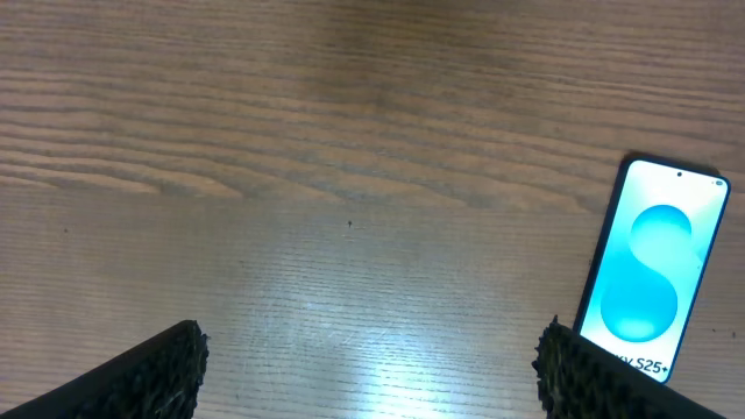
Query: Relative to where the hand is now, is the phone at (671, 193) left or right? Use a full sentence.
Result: With respect to the fingers, the phone is located on the right.
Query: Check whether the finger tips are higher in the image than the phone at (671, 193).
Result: No.
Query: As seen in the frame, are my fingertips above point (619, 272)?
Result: No.
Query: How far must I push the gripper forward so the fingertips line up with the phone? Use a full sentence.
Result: The along-axis distance from the fingertips to the phone works out to 17.1 cm.
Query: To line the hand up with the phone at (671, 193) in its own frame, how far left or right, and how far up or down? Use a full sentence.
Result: To line the gripper up with the phone at (671, 193) in its own frame, it should move 20.8 cm right and 3.3 cm down.
